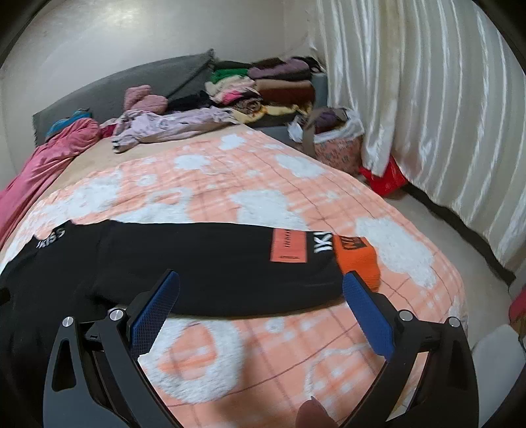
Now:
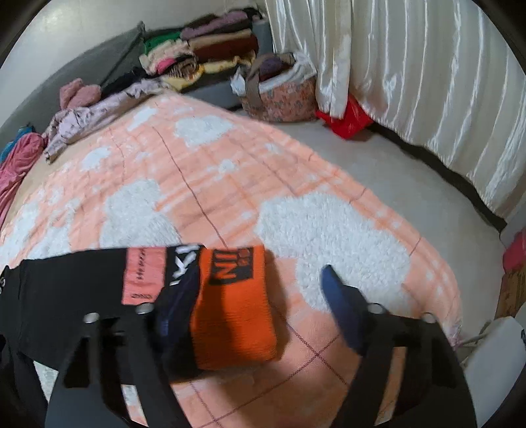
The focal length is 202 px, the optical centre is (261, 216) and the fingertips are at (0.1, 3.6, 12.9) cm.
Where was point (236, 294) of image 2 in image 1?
[359, 253]
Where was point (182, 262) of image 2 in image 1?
[320, 239]
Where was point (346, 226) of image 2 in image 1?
[401, 236]
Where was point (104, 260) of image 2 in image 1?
[250, 232]
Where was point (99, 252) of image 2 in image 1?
[245, 226]
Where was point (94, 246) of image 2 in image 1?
[234, 222]
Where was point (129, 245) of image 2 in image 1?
[272, 226]
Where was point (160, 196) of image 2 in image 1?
[289, 202]
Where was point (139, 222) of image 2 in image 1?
[276, 215]
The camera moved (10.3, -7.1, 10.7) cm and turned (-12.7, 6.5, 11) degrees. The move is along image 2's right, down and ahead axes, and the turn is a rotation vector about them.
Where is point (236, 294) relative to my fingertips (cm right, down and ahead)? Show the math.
Same point in image 1: (359, 253)
Lens distortion: large, but it mostly cancels out here
Corrected for the turn = (359, 253) rotated by (12.7, -6.5, -11) degrees = (332, 191)
Parallax in y = 191 - 294 = -103 px
Pixels from centre = 191 - 216 = -25 px
Depth = (focal length * move down - pixels from centre * move ahead) / parallax = (202 * (-7.1) - (-25) * 10.7) / (-103) = (-1434.2 - (-267.5)) / (-103) = -1166.7 / (-103) = 11.3 cm
Right of the camera ~ -1.5 cm
Down from the camera ~ 4.6 cm
Offset = (right, down, depth) - fingertips = (-1.5, 4.6, 11.3) - (0.1, 3.6, 12.9) = (-1.6, 1.0, -1.6) cm
Would the fingertips close on that exact spot? yes
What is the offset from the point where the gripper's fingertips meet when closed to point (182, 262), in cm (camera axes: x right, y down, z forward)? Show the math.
Same point in image 1: (320, 239)
Lens distortion: too large to triangulate
Estimated depth ~ 14.0 cm
Right of the camera ~ -5.9 cm
Down from the camera ~ 3.4 cm
Offset = (right, down, depth) - fingertips = (-5.9, 3.4, 14.0) - (0.1, 3.6, 12.9) = (-6.0, -0.2, 1.1) cm
Would the fingertips close on that exact spot? no
